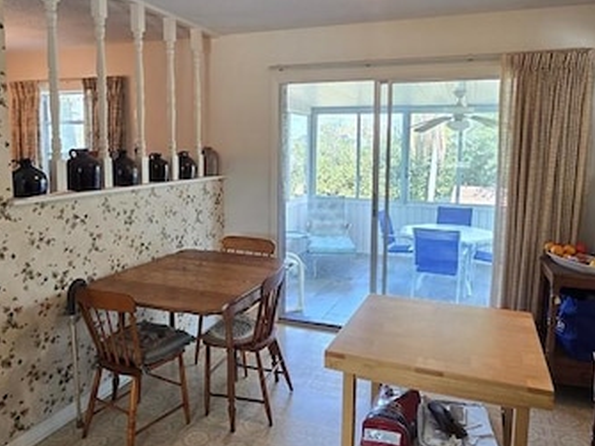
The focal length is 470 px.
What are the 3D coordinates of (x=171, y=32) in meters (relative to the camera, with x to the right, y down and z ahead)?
(-0.95, -1.44, 3.42)

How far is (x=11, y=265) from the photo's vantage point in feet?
7.34

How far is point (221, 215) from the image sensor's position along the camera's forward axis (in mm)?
4133

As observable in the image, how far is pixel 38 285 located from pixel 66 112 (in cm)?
290

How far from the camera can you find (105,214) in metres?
2.78

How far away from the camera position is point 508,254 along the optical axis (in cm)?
333

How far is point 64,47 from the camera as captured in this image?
4.38 meters

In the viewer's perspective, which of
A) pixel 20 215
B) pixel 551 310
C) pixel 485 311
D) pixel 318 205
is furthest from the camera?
pixel 318 205

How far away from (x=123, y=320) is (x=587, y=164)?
119 inches

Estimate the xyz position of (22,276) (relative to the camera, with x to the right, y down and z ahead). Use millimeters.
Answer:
(-1349, 253, 2293)

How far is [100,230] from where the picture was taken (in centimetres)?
275

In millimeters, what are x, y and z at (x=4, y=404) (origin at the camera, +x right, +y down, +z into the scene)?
(-1410, 861, 2289)

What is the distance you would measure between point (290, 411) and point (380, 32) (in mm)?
2712

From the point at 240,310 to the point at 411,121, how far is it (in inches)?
78.5

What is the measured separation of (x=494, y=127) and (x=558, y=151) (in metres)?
0.46

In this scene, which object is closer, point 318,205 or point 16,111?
point 318,205

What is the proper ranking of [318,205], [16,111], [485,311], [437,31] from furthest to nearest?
1. [16,111]
2. [318,205]
3. [437,31]
4. [485,311]

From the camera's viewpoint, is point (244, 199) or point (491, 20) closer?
point (491, 20)

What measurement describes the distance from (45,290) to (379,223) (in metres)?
2.41

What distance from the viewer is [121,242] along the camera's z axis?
2.92 m

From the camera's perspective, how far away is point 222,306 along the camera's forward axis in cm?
229

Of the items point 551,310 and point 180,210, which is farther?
point 180,210

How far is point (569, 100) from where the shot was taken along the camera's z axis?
10.0ft
